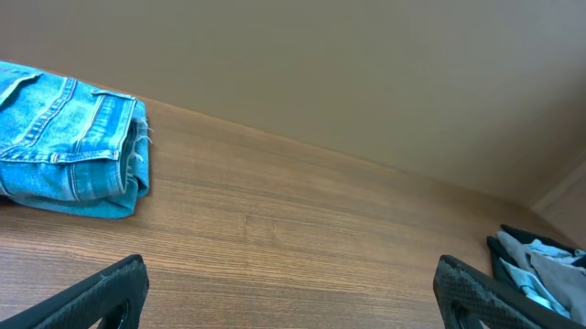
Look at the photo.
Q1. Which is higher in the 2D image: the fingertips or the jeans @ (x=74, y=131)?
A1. The jeans @ (x=74, y=131)

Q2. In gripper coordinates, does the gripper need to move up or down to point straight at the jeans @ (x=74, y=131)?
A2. Down

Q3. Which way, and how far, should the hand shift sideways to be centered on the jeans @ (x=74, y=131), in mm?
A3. 224 millimeters to the left

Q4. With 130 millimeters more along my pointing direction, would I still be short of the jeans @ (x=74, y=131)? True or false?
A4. True

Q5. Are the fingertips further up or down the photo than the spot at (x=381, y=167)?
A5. Down

